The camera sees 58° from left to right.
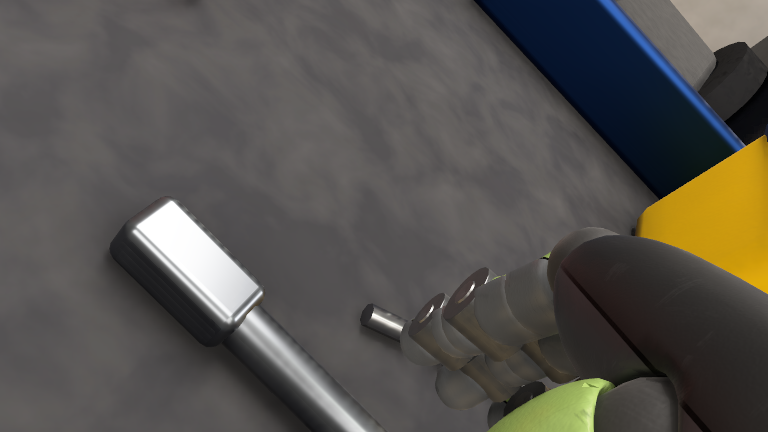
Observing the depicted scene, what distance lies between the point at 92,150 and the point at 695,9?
6.40m

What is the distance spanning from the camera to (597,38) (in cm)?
64.9

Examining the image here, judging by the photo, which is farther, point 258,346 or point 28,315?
point 258,346

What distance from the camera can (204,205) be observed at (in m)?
0.32

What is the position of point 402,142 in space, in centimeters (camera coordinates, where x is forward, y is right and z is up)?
(46.0, 1.2, 4.9)

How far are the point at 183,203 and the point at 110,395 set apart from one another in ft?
0.32

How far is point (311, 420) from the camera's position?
0.918ft

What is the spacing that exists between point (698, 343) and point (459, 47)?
541 mm

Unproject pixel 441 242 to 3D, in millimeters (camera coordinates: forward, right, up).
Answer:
(427, 35, -16)

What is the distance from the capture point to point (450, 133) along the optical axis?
50.8 centimetres

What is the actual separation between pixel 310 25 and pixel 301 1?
22 mm

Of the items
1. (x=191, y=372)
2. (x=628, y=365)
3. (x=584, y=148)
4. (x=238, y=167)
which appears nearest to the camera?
(x=628, y=365)

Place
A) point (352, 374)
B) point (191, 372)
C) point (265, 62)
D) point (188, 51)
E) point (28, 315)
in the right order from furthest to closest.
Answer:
1. point (265, 62)
2. point (188, 51)
3. point (352, 374)
4. point (191, 372)
5. point (28, 315)

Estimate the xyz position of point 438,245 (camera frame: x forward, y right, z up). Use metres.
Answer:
(0.424, 0.033, -0.018)

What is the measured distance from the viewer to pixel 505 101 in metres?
0.60

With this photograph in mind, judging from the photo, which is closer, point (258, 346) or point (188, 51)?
point (258, 346)

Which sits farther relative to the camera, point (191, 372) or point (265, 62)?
point (265, 62)

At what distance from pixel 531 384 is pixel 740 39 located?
6.52 metres

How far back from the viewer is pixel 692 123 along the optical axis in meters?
0.66

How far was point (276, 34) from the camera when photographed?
0.43m

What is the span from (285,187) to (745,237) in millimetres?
308

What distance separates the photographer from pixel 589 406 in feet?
0.28

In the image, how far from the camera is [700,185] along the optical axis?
569mm
